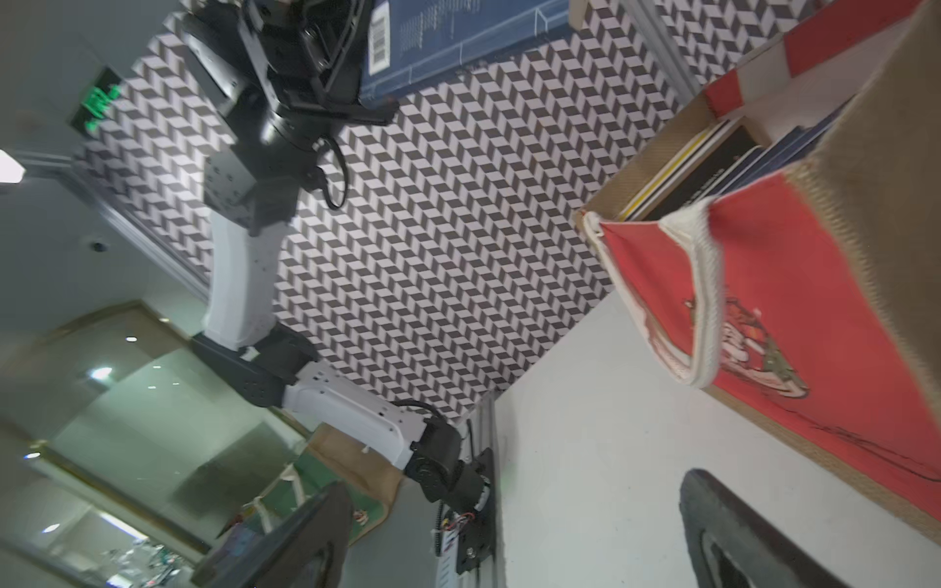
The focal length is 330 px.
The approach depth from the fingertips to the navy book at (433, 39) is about 0.166m.
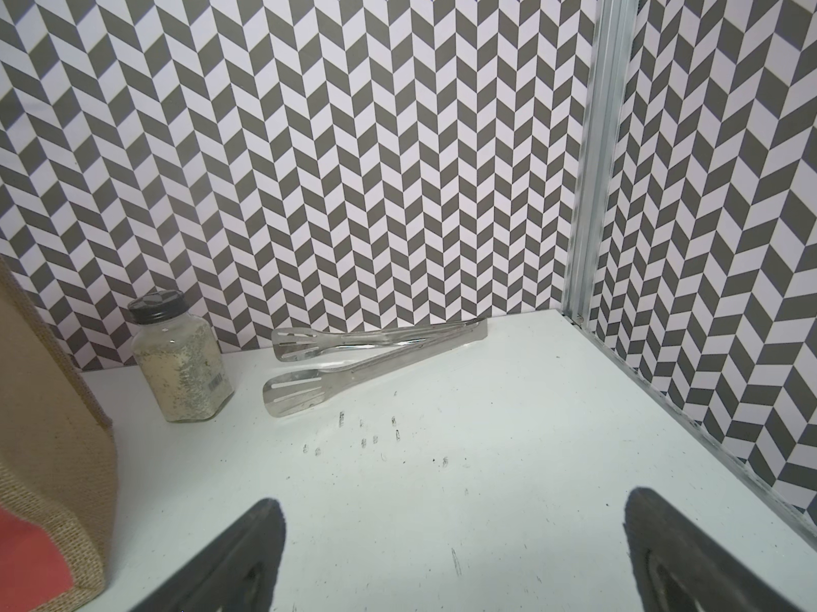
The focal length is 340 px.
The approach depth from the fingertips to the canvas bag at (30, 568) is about 0.047m.
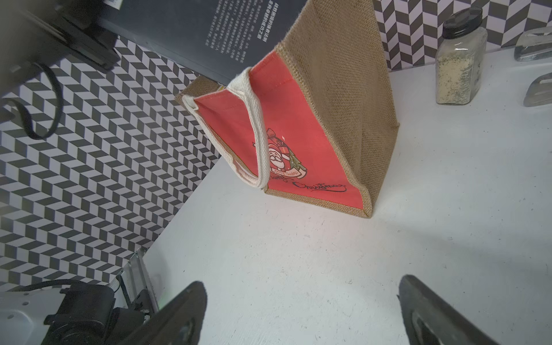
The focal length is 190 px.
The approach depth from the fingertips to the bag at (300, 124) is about 0.144m.
